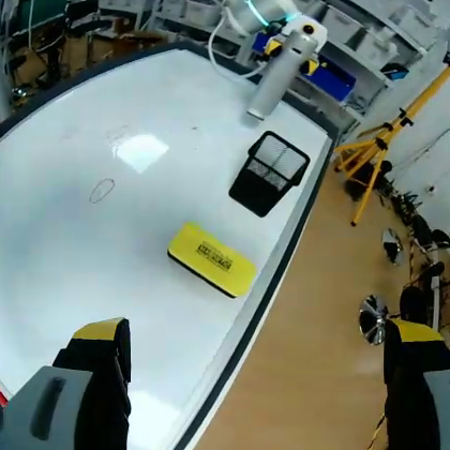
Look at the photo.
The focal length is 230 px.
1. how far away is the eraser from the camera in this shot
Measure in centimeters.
26.9 cm
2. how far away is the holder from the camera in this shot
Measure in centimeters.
28.5 cm
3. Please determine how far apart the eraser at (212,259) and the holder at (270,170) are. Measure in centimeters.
13.4 cm
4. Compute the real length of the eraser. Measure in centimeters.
11.1 cm
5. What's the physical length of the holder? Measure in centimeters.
11.9 cm
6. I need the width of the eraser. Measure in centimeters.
5.0 cm
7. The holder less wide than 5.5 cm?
no
